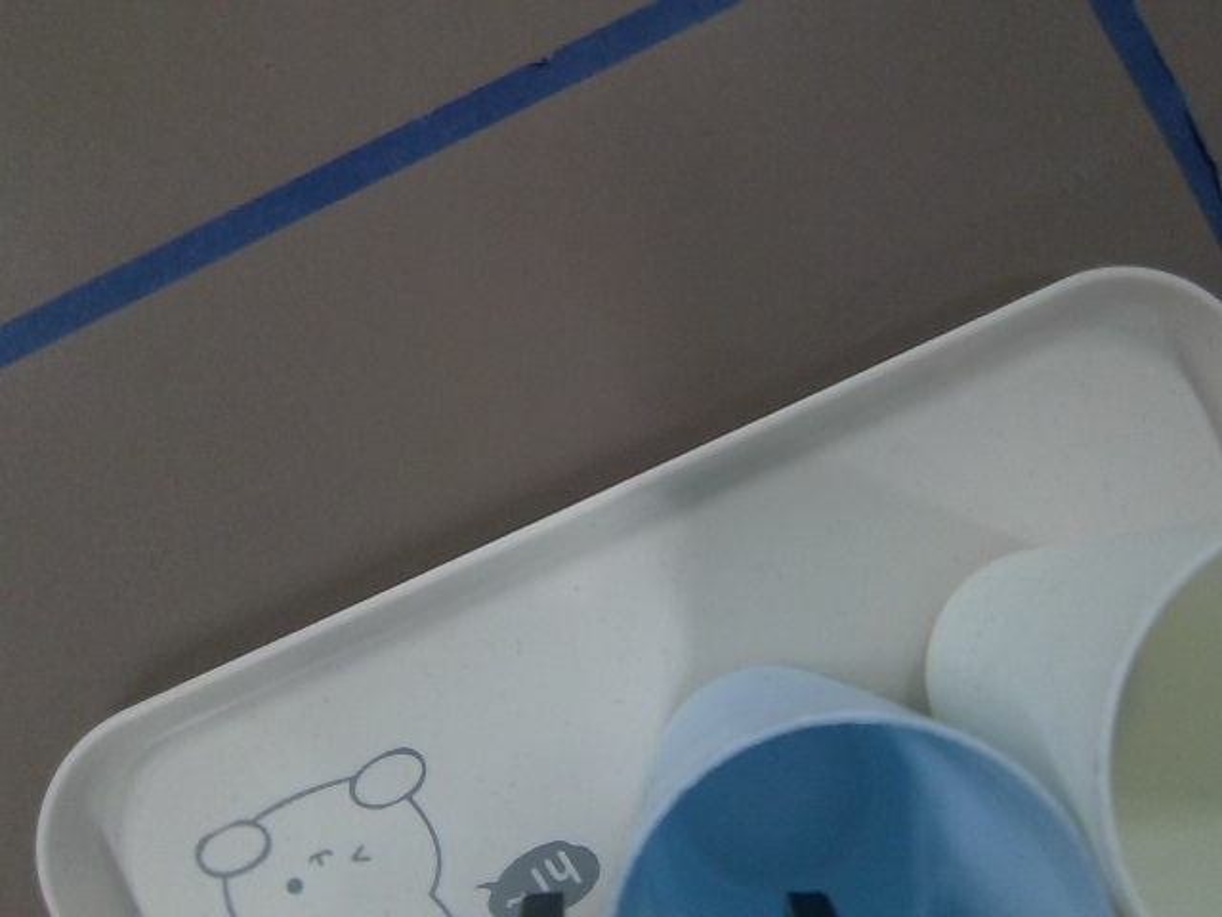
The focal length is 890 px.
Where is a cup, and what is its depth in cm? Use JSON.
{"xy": [799, 784], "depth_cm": 21.2}
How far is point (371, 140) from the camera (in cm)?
22.1
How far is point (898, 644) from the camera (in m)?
0.214
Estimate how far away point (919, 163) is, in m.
0.220
